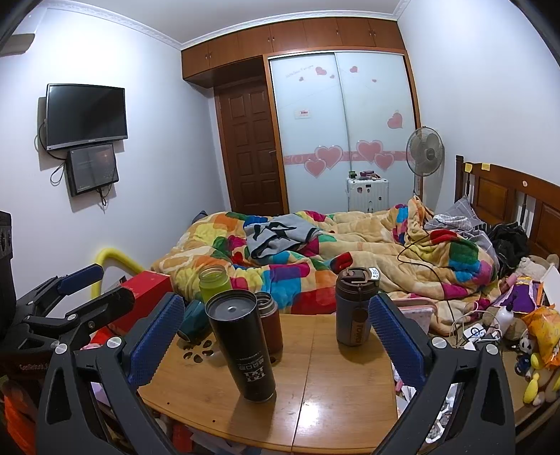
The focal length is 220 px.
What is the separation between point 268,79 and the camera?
1915mm

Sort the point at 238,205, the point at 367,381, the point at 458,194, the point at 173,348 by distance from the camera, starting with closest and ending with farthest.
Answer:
1. the point at 367,381
2. the point at 173,348
3. the point at 458,194
4. the point at 238,205

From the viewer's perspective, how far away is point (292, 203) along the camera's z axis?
2431mm

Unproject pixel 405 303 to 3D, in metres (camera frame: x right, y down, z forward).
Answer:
(0.366, 0.218, 0.542)

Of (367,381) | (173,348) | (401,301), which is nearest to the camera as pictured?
(367,381)

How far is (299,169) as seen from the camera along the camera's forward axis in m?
2.289

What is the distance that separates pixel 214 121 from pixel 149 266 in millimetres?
2180

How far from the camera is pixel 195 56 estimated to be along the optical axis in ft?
6.250

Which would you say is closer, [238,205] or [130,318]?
[130,318]

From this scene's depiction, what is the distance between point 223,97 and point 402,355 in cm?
329.5

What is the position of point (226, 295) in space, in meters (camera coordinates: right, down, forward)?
(-0.068, 0.086, 0.267)

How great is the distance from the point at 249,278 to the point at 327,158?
179.2 cm

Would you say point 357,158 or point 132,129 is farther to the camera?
point 357,158

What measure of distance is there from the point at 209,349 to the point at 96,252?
4.152 feet

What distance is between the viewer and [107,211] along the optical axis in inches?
47.30

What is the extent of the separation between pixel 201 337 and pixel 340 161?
2117 millimetres

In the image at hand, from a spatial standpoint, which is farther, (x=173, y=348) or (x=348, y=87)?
(x=348, y=87)

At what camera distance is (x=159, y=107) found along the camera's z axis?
1.715 m

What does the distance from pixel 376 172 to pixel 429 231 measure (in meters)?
1.527

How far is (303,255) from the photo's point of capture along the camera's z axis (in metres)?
0.954

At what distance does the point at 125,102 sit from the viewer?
118.5cm

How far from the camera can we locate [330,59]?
1.769m

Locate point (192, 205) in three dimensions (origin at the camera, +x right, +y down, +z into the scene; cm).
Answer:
(-98.5, -25.5, 235.0)
